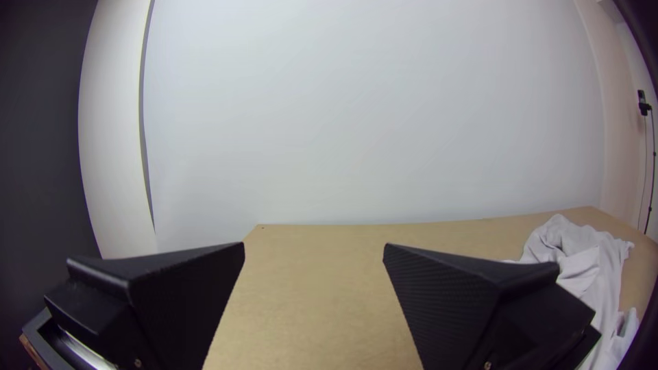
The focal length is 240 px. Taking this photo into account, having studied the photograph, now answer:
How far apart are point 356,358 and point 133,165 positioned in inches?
33.51

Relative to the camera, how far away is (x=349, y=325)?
0.24 metres

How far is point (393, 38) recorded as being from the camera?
477 millimetres

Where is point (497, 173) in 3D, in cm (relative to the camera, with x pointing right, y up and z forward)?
(50.0, 3.9, 50.2)

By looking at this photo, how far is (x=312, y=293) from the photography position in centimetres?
31.1

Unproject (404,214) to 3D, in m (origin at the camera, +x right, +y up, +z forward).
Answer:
(0.223, -0.066, 0.557)

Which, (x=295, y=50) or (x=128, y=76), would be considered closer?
(x=295, y=50)

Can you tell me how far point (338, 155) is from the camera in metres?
0.55

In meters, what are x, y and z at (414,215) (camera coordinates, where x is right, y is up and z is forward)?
(0.251, -0.070, 0.554)

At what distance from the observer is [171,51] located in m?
0.56

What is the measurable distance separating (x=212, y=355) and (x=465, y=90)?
71.4cm

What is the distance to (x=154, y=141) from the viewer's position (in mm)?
617

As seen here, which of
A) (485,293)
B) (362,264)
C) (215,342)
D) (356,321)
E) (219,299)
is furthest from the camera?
(362,264)

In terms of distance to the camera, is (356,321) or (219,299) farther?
(356,321)

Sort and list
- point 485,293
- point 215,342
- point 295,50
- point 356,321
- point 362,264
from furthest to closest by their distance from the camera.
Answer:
1. point 295,50
2. point 362,264
3. point 356,321
4. point 215,342
5. point 485,293

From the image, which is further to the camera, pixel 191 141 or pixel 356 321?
pixel 191 141

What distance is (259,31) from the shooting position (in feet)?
1.69

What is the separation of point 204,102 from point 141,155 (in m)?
0.31

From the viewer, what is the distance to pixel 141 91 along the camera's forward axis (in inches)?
23.49

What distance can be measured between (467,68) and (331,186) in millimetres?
482

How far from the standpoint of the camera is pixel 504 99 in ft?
1.51

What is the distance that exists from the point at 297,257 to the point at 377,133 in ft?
1.08

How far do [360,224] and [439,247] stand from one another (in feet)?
0.71
